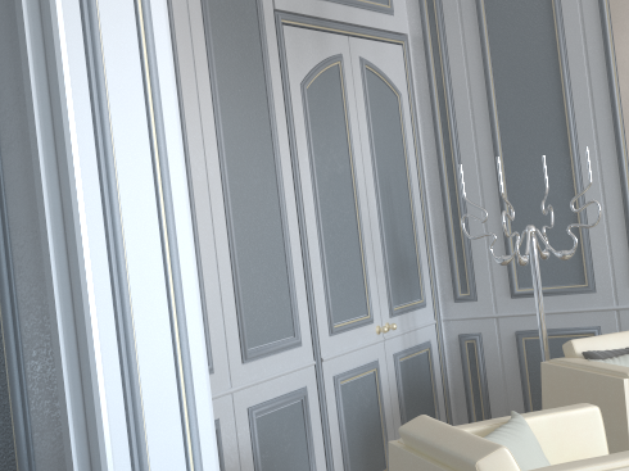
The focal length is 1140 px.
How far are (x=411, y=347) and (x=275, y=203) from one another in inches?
49.6

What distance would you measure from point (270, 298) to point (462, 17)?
1918 mm

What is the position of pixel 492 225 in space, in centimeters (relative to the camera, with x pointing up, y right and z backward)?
(5, 85, -541)

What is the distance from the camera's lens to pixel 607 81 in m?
5.08

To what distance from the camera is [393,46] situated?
17.7 ft

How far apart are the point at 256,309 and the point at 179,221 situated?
2.05 meters

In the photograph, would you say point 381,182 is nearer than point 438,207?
Yes

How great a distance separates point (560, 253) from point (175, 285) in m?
2.89

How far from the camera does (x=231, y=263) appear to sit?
4.09 m

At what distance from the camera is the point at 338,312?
472cm

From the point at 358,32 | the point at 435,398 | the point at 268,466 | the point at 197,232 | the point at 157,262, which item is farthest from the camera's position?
the point at 435,398

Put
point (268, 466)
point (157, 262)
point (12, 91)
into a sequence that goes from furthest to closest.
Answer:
point (268, 466), point (157, 262), point (12, 91)

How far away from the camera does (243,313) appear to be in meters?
4.10

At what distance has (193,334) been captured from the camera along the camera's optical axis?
2169 mm

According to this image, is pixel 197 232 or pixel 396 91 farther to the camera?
pixel 396 91

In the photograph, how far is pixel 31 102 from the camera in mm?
1931

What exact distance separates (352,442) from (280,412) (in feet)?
1.82

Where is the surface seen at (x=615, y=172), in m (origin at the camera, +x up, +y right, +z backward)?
(0.28, 1.36, -5.09)

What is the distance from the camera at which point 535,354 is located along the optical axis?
5350 mm

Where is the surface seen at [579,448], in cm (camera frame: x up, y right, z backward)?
(-65, 81, -346)

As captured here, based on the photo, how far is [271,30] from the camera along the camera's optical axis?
447cm

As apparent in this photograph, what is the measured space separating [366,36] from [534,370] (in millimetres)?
1751

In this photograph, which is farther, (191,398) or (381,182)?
(381,182)
